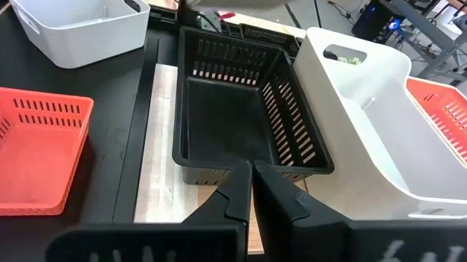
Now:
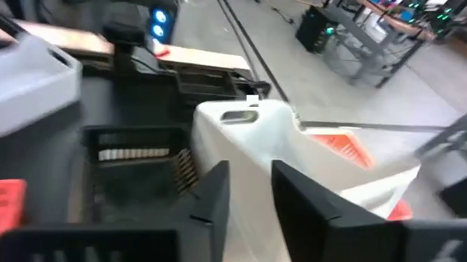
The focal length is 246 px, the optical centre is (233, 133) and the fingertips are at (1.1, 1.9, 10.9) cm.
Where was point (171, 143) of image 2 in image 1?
[264, 68]
